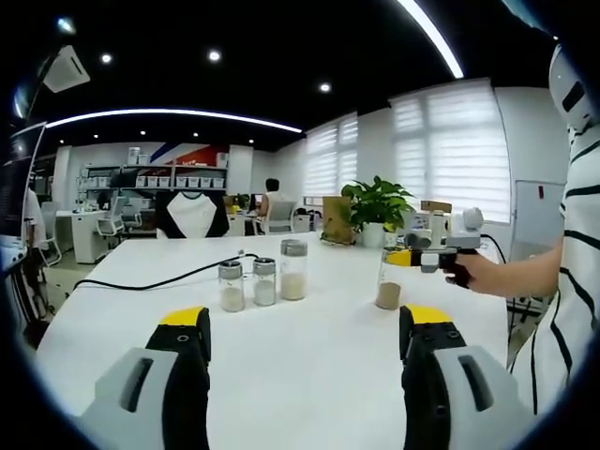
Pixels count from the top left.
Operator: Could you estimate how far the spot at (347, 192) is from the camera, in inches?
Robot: around 40.4 in
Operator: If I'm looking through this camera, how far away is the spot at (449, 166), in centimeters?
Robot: around 185.4 cm
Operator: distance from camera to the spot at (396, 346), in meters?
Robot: around 0.232 m
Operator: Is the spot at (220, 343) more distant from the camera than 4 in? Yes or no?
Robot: yes
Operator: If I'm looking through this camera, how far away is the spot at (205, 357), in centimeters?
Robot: around 7.4 cm
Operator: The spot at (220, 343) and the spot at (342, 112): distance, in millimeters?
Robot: around 3870 mm
